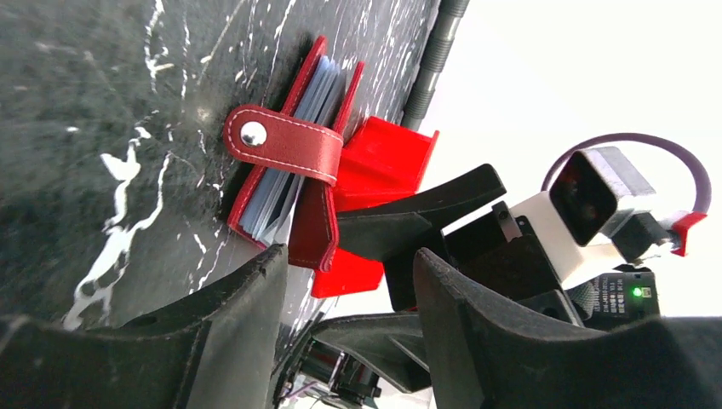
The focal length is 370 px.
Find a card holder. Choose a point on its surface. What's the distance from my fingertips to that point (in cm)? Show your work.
Where the fingertips would meet: pixel (348, 252), depth: about 14.9 cm
Card holder: pixel (274, 141), depth: about 14.4 cm
Forward = object depth - fingertip depth = 14.4 - 14.9 = -0.5 cm
Right of the fingertips: about -2.9 cm
Down from the fingertips: about -4.4 cm
Distance = sqrt(forward^2 + right^2 + down^2) = sqrt((-0.5)^2 + (-2.9)^2 + (-4.4)^2) = 5.3 cm
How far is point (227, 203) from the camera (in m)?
0.163
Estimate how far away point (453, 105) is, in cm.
77.9
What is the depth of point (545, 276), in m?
0.193
